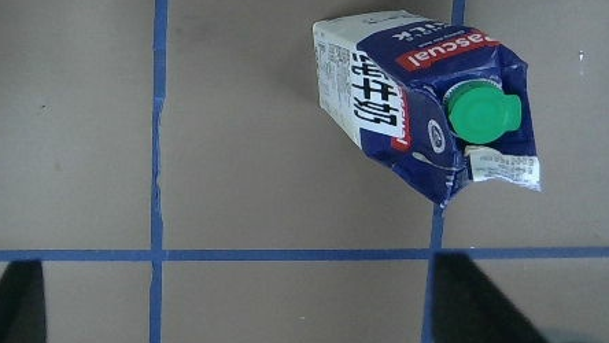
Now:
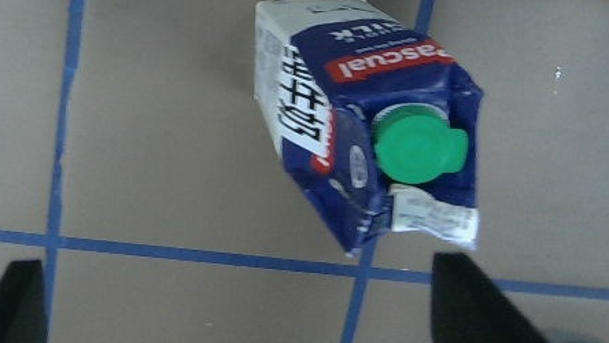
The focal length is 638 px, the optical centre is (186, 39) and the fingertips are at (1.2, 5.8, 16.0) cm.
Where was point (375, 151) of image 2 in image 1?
[449, 121]
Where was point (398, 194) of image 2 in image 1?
[472, 154]
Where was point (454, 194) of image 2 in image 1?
[517, 147]
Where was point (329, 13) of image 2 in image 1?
[384, 21]
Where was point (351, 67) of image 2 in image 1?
[418, 58]
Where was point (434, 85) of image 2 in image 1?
[487, 64]
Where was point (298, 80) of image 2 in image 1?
[369, 78]
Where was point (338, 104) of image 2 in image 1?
[414, 87]
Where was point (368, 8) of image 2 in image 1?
[413, 15]
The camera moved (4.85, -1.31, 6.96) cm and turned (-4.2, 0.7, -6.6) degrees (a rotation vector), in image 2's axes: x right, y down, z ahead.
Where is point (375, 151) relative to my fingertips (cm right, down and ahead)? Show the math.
Match in image 1: (449, 121)
Lens distortion: small
Without the rotation = (449, 121) rotated by (4.2, -0.7, 6.6) degrees = (429, 102)
Shift in x = 429 - 375 = 54 px
Pixels from centre = 429 - 186 = 243 px
Depth = (focal length * move right - pixels from centre * move ahead) / shift = (638 * 4.85 - 243 * 6.96) / 54 = (3094.3 - 1691.28) / 54 = 1403.02 / 54 = 26.0 cm
Right of the camera = (x - centre x) * depth / focal length = (375 - 186) * 26.0 / 638 = 7.7 cm
Down from the camera = (y - centre y) * depth / focal length = (151 - 39) * 26.0 / 638 = 4.6 cm
From the fingertips = (right, down, depth) - fingertips = (7.7, 4.6, 26.0) - (1.2, 5.8, 16.0) = (6.5, -1.2, 10.0) cm
Between the fingers? no
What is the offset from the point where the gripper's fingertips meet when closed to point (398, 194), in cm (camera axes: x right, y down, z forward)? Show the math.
Match in image 1: (472, 154)
Lens distortion: small
Without the rotation = (472, 154) rotated by (4.2, -0.7, 6.6) degrees = (447, 137)
Shift in y = 137 - 194 = -57 px
Pixels from centre = 137 - 39 = 98 px
Depth = (focal length * move down - pixels from centre * move ahead) / shift = (638 * (-1.31) - 98 * 6.96) / (-57) = (-835.78 - 682.08) / (-57) = -1517.86 / (-57) = 26.6 cm
Right of the camera = (x - centre x) * depth / focal length = (398 - 186) * 26.6 / 638 = 8.8 cm
Down from the camera = (y - centre y) * depth / focal length = (194 - 39) * 26.6 / 638 = 6.5 cm
From the fingertips = (right, down, depth) - fingertips = (8.8, 6.5, 26.6) - (1.2, 5.8, 16.0) = (7.6, 0.7, 10.6) cm
Between the fingers? no
